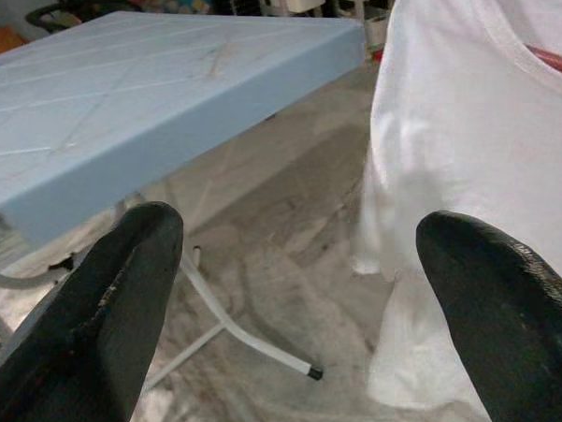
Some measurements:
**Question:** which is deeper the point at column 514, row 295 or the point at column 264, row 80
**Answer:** The point at column 264, row 80.

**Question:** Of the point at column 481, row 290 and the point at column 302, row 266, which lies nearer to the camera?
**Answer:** The point at column 481, row 290.

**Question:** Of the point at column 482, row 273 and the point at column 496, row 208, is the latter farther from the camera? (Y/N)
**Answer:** Y.

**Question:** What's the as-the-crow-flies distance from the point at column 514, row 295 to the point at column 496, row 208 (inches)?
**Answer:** 13 in.

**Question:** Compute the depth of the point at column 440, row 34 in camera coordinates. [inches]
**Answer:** 13 in.

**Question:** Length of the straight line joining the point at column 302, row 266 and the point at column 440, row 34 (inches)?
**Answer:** 33 in.

